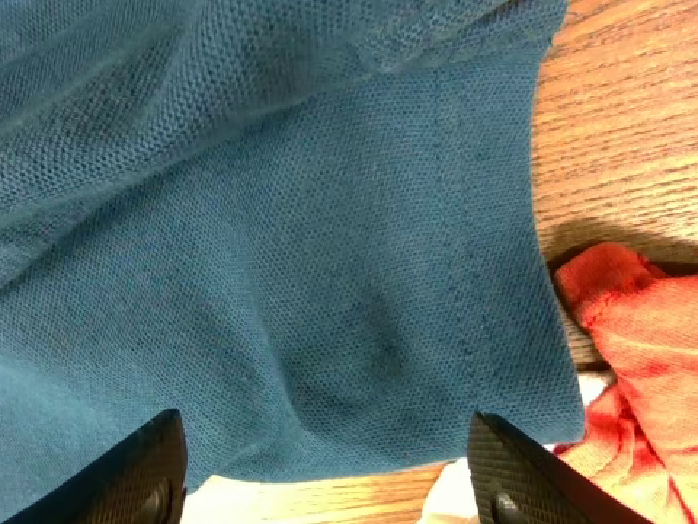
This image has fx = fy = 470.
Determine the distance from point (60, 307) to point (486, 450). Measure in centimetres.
Roughly 11.4 centimetres in a straight line.

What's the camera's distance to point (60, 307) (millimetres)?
I'd estimate 127 millimetres.

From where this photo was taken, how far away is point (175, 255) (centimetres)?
About 12.1 centimetres.

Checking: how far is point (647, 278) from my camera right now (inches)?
I'd say 4.2 inches.

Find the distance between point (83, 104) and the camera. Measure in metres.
It's 0.090 metres away.

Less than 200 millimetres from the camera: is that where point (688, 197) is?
yes

